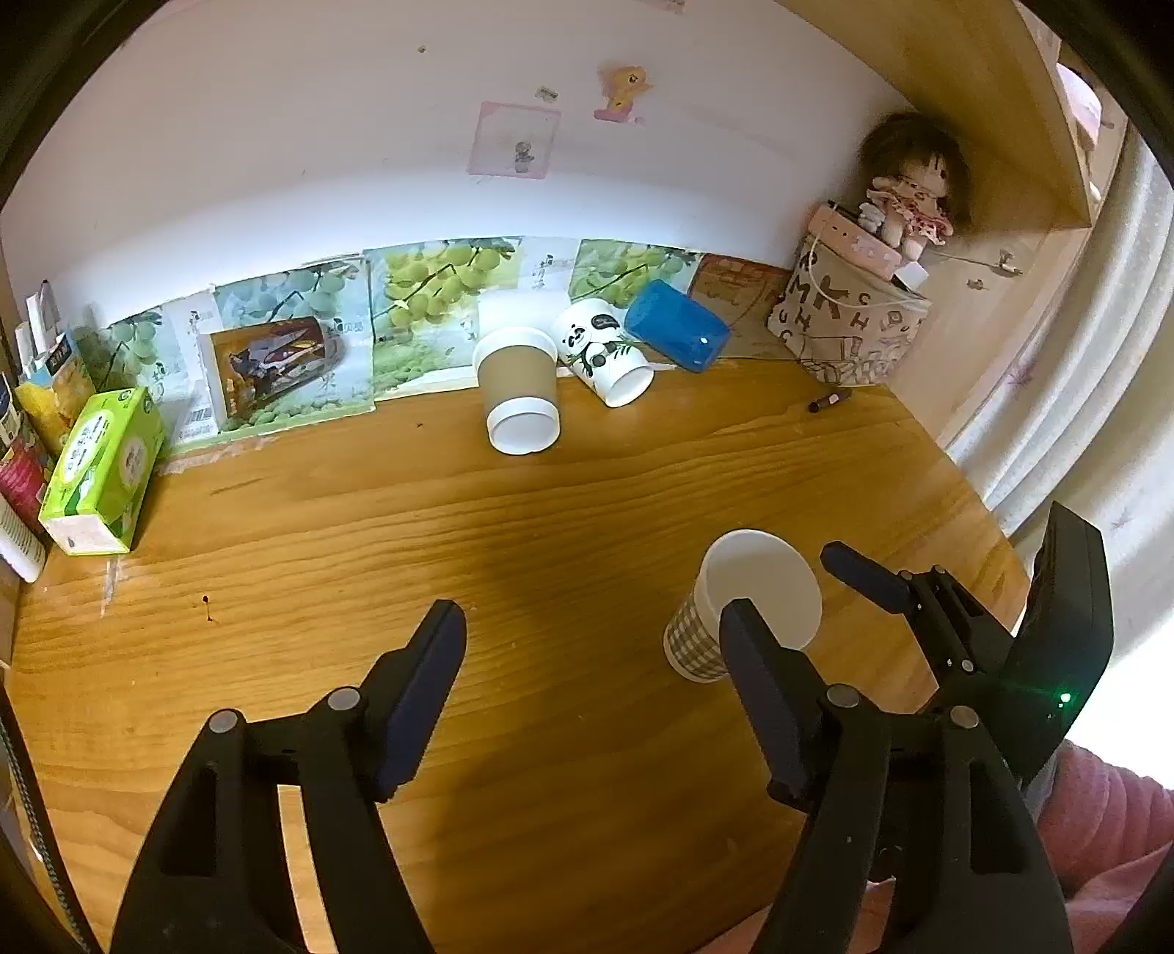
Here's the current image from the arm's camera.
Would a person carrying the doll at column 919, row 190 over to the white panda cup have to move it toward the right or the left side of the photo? left
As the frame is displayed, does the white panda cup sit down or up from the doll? down
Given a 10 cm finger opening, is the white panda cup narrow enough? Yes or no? yes
